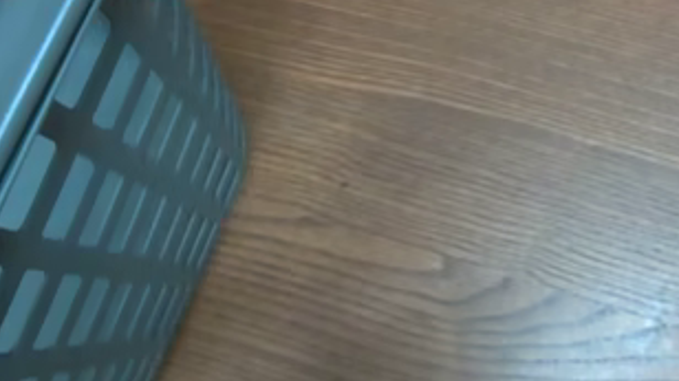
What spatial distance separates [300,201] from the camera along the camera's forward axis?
436 millimetres

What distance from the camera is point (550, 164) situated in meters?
0.418

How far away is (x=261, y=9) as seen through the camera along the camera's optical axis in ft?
1.528

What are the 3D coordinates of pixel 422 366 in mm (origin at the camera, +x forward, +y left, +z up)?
(404, -48, -102)

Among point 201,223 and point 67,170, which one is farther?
point 201,223

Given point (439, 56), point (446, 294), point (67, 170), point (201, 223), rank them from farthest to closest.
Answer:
point (439, 56), point (446, 294), point (201, 223), point (67, 170)

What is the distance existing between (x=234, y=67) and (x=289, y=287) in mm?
140

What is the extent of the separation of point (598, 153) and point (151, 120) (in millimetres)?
260

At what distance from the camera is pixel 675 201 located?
1.319 feet

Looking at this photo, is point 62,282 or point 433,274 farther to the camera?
point 433,274

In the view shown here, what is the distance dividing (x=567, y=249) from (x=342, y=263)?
0.435 ft

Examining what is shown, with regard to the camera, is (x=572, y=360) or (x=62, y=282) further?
(x=572, y=360)

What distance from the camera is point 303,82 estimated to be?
1.482ft

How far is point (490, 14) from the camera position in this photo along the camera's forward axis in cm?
44.3

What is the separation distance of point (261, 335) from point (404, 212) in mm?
111

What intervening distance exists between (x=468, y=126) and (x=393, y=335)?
0.133m

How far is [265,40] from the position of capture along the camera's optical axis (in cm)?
46.1

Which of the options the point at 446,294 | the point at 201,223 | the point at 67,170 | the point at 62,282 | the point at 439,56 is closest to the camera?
the point at 67,170

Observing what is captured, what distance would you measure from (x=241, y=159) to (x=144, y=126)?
0.452ft

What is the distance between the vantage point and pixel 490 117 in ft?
1.409

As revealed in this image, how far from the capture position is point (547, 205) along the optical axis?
1.355ft

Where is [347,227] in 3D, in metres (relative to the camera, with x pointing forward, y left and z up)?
(0.428, -0.006, -0.023)

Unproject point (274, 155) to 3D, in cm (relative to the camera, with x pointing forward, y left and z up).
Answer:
(44.5, 3.7, 2.0)
